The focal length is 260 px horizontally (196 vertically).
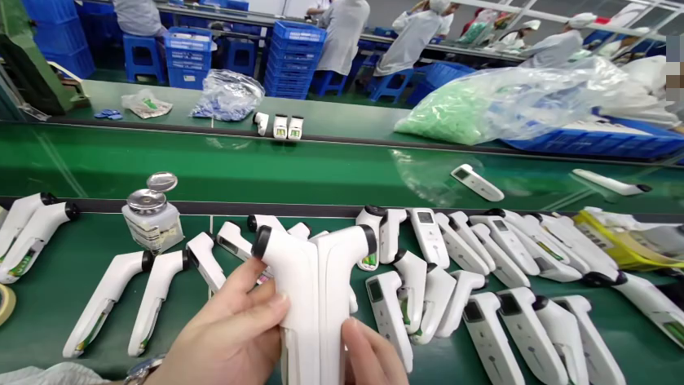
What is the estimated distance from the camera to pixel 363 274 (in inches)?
15.92

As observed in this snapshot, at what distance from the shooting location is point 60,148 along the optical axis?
1.730ft

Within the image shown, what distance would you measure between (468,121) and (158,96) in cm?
91.6

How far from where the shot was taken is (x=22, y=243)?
194mm

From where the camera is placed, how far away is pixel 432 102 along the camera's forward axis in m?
0.94

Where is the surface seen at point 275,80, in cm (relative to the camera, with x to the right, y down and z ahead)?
(-61.3, -138.8, 245.1)

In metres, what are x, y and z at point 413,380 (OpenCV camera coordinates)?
(0.080, 0.284, 0.314)

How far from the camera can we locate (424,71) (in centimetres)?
414.1

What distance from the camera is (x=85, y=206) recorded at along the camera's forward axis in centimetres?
28.9

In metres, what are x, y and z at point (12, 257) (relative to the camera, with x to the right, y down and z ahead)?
(-0.369, 0.097, 0.178)

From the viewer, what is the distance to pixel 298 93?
2729 millimetres

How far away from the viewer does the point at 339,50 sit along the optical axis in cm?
271.4

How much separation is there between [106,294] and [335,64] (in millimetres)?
3176

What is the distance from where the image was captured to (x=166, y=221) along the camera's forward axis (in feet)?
0.82

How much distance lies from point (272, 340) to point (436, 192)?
1.07 metres
